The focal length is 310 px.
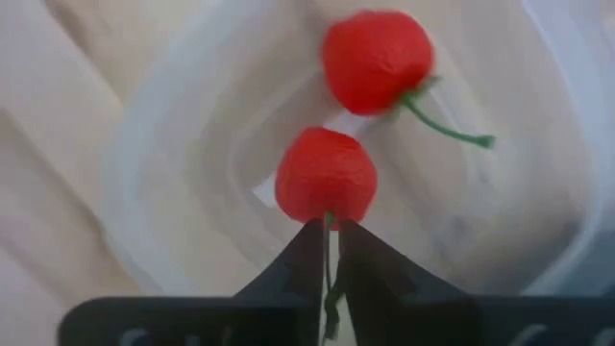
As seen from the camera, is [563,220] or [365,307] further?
[563,220]

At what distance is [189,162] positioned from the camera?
143 mm

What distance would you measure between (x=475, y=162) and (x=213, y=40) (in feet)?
0.449

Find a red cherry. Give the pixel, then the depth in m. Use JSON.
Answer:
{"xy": [325, 178], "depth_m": 0.103}

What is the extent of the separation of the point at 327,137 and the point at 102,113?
10.0 centimetres

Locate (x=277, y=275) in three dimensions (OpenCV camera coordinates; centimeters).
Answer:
(-0.6, 2.1, 6.5)

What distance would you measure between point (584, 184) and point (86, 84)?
0.816ft

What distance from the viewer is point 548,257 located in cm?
17.3

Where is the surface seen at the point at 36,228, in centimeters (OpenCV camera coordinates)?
(-12.6, 2.5, 14.4)

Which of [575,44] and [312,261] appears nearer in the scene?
[312,261]

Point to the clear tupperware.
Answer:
(183,201)

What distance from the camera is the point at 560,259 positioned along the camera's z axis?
17.1cm

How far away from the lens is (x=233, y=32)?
0.130 meters

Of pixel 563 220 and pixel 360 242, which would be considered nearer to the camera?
pixel 360 242

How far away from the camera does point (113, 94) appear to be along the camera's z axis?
0.435ft

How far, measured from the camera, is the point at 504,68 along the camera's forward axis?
14.5cm

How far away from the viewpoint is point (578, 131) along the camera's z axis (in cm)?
15.7

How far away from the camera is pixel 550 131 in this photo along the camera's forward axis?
0.155m

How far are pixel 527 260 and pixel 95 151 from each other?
0.750 feet
